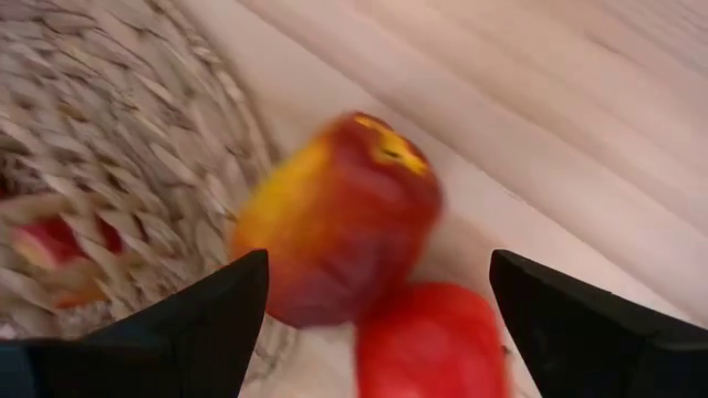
In the hand cam, gripper up or down to aim squarely at the red apple near (435, 345)? Down from the camera's view.
Quick one: is the red-yellow apple near (331, 221) leftward of the tool tip? Reply YES or NO. YES
would 3 centimetres of forward travel leave the gripper short of the red-yellow apple near (331, 221)
Reply YES or NO. NO
How far away does the red apple near (435, 345) sit from the point where this was shot? Round it. Roughly 14 centimetres from the viewpoint.
